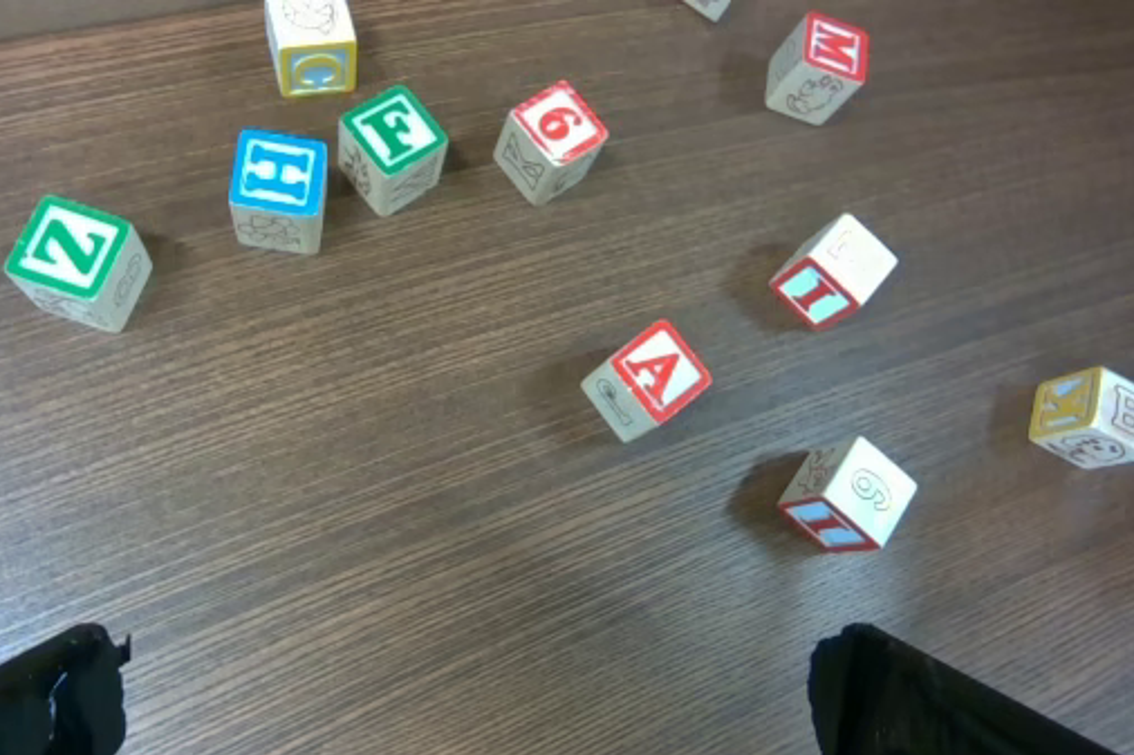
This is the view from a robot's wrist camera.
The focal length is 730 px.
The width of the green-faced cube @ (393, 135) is 1.4 inches.
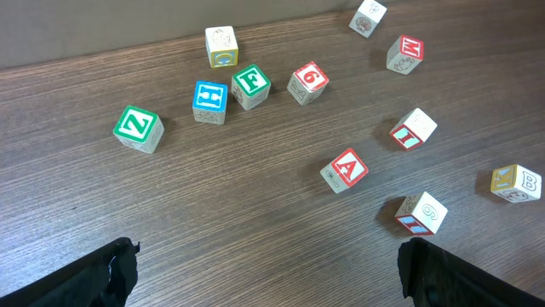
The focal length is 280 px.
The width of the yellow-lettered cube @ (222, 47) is 1.2 inches.
